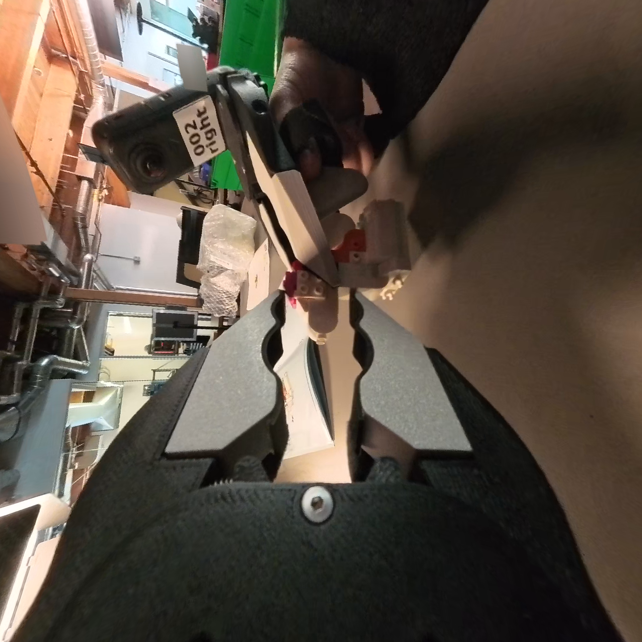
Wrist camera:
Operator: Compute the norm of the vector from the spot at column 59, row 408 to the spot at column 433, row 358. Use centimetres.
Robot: It's about 547 cm.
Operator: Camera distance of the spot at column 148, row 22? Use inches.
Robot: Around 179 in.
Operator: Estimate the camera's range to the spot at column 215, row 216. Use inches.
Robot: Close to 22 in.
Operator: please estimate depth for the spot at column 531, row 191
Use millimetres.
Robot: The spot at column 531, row 191 sits about 119 mm away.
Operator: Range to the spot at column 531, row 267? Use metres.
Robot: 0.12 m from the camera.
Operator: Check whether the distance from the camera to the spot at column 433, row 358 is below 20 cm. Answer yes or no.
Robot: Yes
